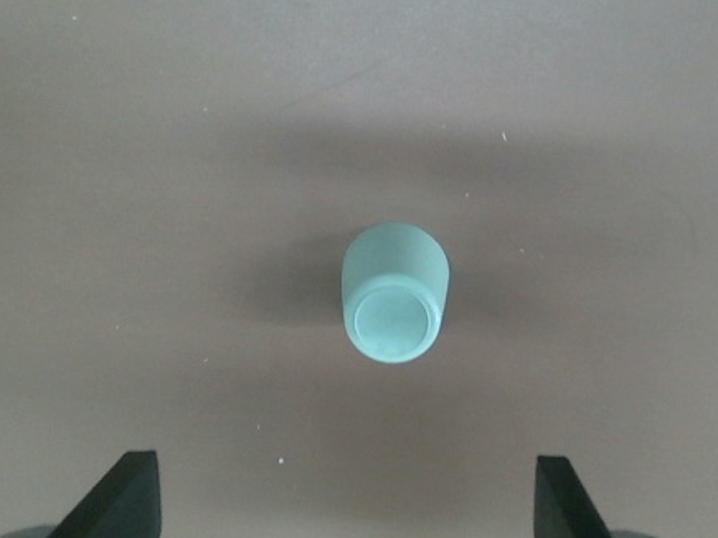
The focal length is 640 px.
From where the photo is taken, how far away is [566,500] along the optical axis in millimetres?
125

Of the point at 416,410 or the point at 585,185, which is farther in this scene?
the point at 416,410

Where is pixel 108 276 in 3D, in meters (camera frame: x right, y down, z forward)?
(-0.179, 0.005, 0.468)

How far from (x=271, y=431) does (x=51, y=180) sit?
241 mm

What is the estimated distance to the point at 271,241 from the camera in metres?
0.450

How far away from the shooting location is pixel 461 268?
1.463 feet

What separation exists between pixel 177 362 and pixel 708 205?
39.5 cm

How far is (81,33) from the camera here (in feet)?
1.356

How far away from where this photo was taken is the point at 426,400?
0.482m

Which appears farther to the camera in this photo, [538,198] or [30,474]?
[30,474]

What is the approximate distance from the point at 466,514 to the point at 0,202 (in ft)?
1.369

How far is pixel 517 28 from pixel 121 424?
409 millimetres

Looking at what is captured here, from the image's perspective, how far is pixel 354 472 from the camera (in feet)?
1.666

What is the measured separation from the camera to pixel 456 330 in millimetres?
462

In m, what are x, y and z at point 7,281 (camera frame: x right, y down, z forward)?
(-0.253, 0.008, 0.475)

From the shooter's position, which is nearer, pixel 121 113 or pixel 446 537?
pixel 121 113

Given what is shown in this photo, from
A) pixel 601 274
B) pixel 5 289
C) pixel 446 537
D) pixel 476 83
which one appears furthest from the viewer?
pixel 446 537

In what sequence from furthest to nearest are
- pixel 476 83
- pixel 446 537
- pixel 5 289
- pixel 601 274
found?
pixel 446 537, pixel 5 289, pixel 601 274, pixel 476 83

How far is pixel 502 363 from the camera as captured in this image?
46.8 centimetres

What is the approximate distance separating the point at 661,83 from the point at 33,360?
1.598 ft

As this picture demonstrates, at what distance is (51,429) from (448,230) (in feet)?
1.129

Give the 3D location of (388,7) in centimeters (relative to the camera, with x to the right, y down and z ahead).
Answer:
(1.9, -16.4, 39.3)

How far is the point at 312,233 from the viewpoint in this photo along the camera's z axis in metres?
0.446
